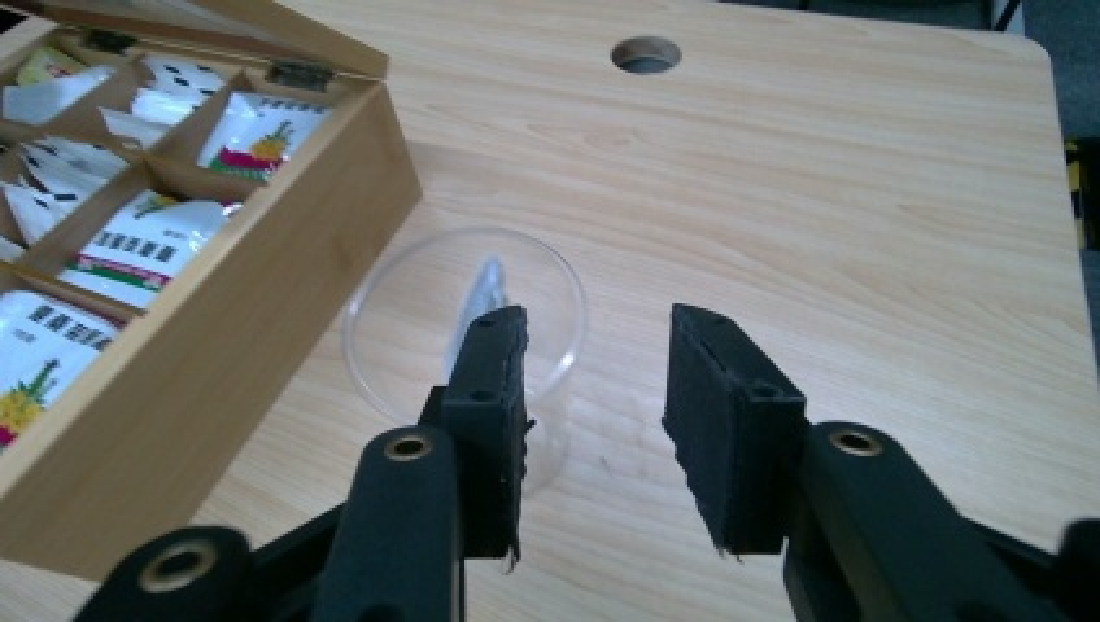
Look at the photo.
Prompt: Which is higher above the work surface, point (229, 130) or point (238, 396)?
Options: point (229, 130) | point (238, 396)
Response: point (229, 130)

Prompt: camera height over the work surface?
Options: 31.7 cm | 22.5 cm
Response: 22.5 cm

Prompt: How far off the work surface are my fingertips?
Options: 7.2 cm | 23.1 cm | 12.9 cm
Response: 12.9 cm

